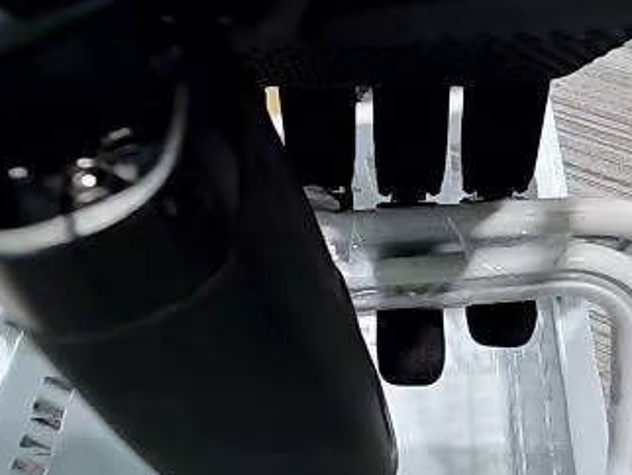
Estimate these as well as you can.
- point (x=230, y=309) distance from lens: 6.1 centimeters
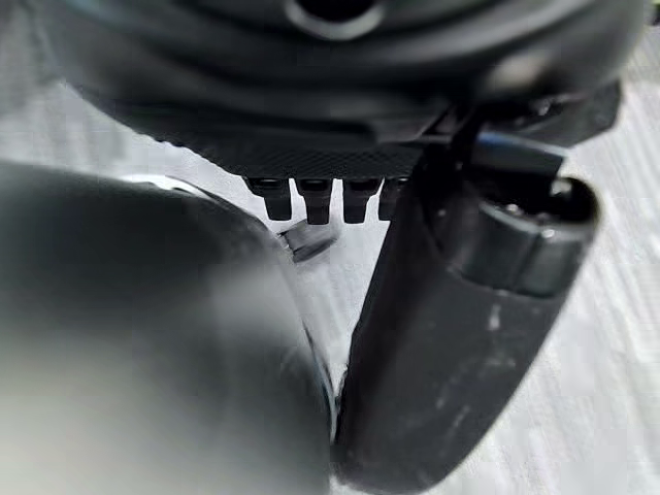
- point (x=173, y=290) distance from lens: 8.6 centimeters
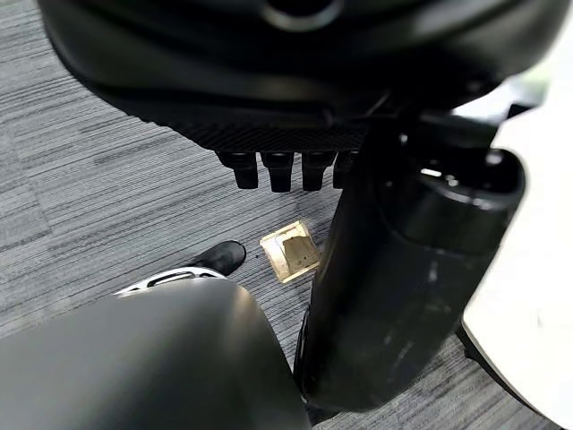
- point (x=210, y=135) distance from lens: 7.7 centimeters
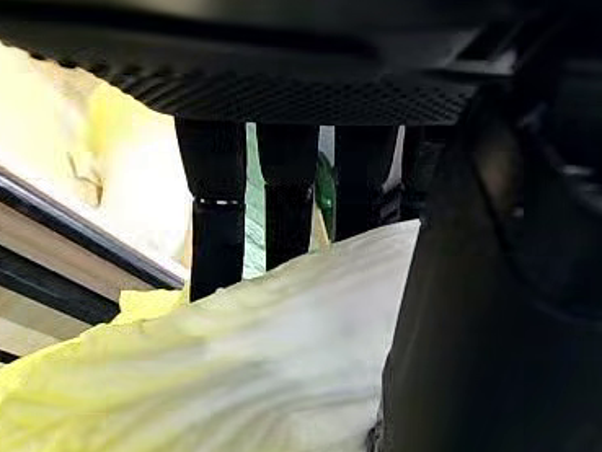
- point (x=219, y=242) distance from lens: 15.8 centimeters
